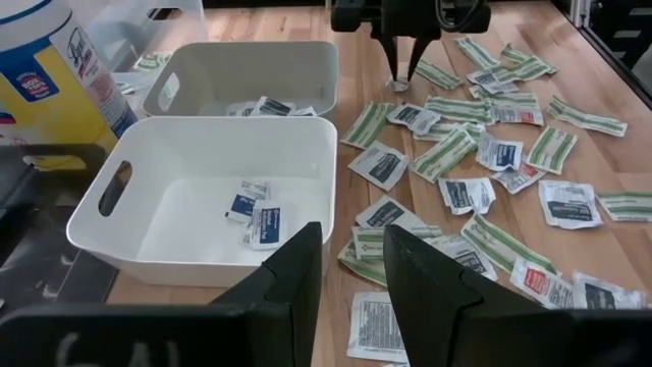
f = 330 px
If the camera pans right, does the strip leave the frame earlier or later than whatever is at the centre right now?
Later.
Measuring the strip's sideways offset from the gripper along the camera's right-to-left axis, is it positive or negative?
Negative.
If the camera panned right, would the white bin at column 166, row 238's distance from the centre of the view grow?
Yes.
After a horizontal flip (left swapped with right), which half of the image would the part of the white bin at column 166, row 238 be in, right or left?
Right.
